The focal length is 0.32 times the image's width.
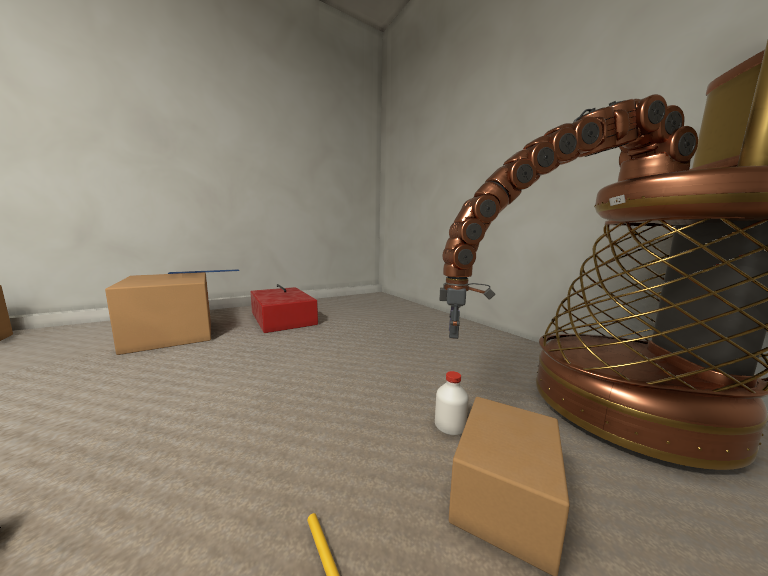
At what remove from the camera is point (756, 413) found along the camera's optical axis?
27.33 inches

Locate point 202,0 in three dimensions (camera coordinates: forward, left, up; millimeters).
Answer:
(1924, 1293, 2049)

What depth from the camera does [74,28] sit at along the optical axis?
163.7 cm

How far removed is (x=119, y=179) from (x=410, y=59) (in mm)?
2449

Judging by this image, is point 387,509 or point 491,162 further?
point 491,162

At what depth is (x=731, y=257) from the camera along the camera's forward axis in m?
0.753

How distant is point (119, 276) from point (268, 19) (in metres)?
2.282

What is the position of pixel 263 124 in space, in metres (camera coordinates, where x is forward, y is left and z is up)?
(2.248, 1.003, 1.361)

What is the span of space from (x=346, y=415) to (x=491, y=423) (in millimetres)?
484

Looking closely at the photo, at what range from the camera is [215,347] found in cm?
146.1

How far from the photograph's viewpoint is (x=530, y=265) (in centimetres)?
162.2

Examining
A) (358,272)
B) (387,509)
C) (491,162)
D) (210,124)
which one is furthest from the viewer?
(358,272)

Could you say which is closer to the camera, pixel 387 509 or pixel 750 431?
pixel 387 509

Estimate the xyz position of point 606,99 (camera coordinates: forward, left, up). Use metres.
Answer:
(1.259, -1.037, 0.879)

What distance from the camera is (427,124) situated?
88.59 inches

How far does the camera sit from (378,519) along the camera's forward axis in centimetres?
58.3

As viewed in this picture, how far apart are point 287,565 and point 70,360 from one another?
1.536 metres

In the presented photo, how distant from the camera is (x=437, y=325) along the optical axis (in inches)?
75.01

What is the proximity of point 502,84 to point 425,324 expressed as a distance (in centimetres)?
160.5

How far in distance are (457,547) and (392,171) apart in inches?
108.60

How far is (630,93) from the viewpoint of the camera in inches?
46.78

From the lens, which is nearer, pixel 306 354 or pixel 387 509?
pixel 387 509

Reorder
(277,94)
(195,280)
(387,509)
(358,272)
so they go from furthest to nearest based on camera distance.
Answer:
(358,272), (277,94), (195,280), (387,509)
